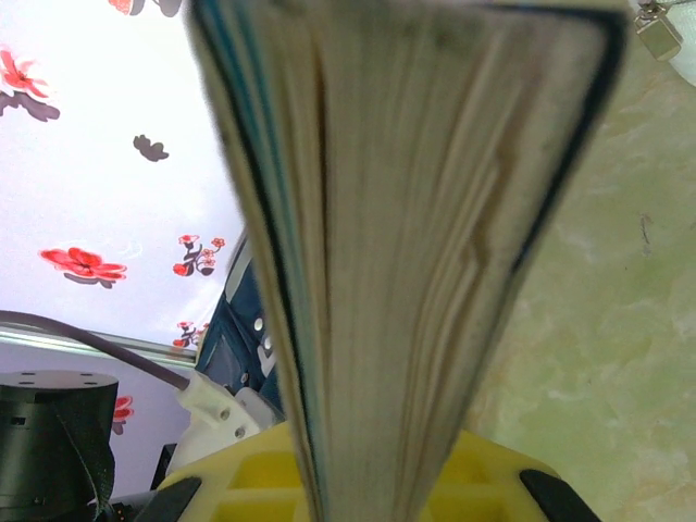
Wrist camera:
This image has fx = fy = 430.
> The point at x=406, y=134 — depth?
0.055 m
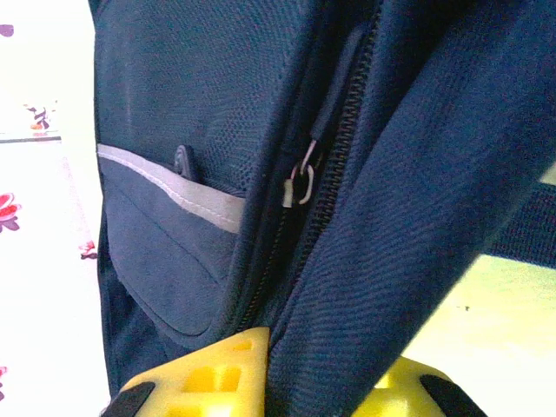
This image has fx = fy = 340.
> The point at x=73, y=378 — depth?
0.583 m
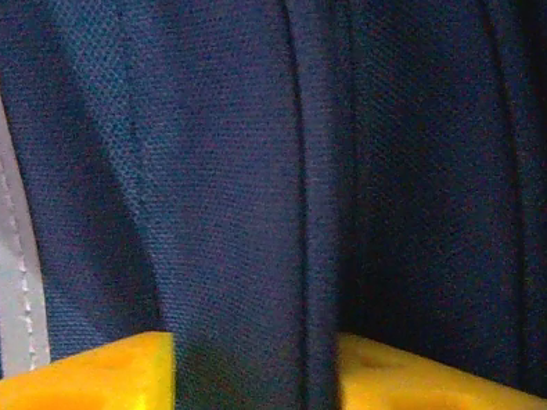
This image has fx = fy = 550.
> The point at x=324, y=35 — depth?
0.075 m
